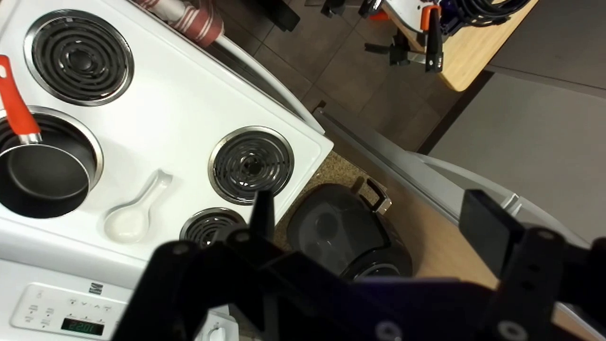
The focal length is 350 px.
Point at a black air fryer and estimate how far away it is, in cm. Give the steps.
Pixel: (339, 231)
Opposite edges: (287, 239), (393, 227)
Apparent size = √((393 - 287)² + (239 - 227)²) = 107 px
Physical size ≈ 32.8 cm
Distance = focal length × physical size / apparent size = 350 × 32.8 / 107 = 107.3 cm
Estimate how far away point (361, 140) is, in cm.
158.0
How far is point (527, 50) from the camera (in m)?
2.027
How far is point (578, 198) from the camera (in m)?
1.468
